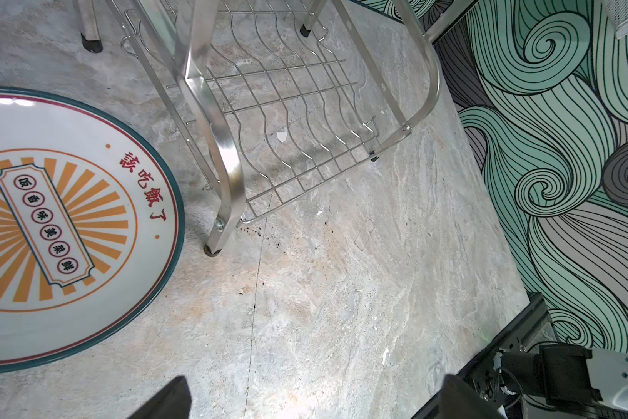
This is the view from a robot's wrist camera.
Is the separation between the flat orange-sunburst plate near (51, 232) and the tool tip below 0.4 m? Return JSON. Answer: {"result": true}
